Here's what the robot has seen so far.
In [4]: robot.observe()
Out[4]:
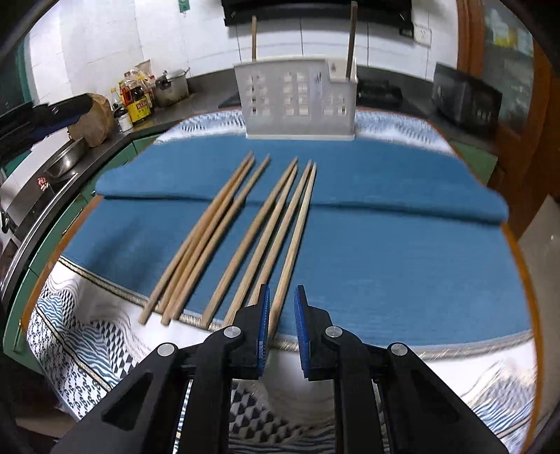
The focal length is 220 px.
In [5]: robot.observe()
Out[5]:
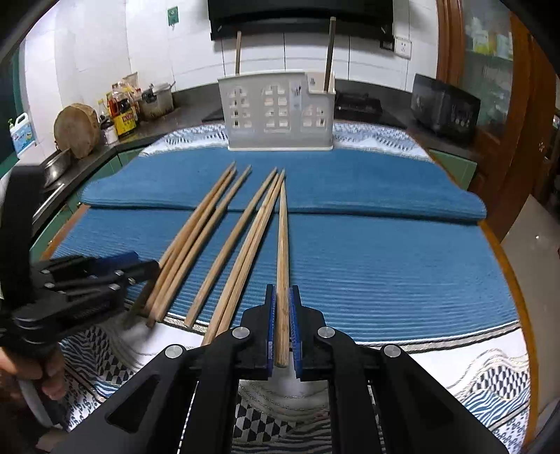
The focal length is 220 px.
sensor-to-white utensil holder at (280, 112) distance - 308 mm
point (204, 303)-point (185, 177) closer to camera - point (204, 303)
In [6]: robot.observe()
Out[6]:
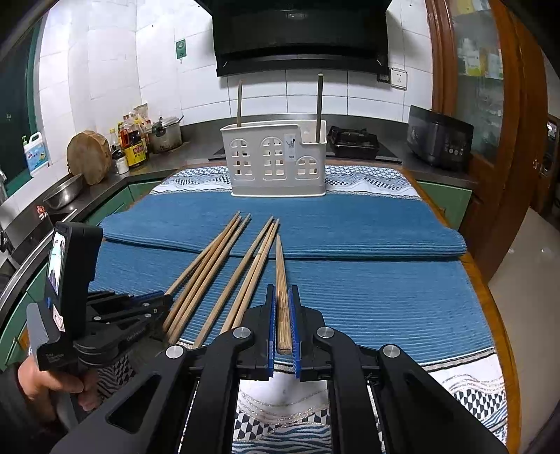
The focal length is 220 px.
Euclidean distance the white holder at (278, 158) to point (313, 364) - 360 mm
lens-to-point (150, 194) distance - 496 mm
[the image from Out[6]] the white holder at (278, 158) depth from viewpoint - 371 mm
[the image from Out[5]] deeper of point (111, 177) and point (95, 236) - point (111, 177)
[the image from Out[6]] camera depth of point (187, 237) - 326 mm
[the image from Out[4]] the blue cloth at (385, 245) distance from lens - 189 mm
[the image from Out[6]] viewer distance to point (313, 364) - 61 mm
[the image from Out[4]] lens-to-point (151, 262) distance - 202 mm
